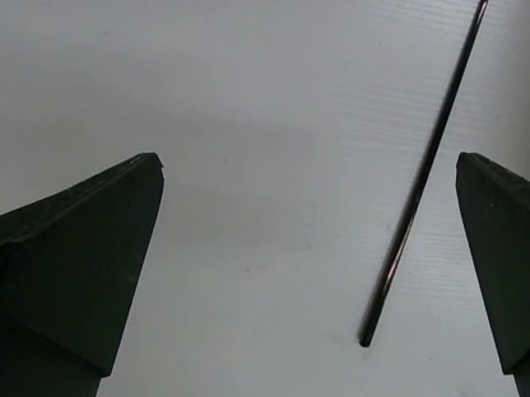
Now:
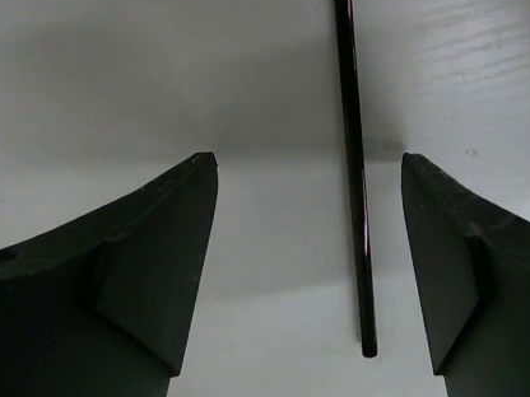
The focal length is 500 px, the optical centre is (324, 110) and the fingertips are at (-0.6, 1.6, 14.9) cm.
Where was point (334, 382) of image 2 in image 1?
[328, 365]
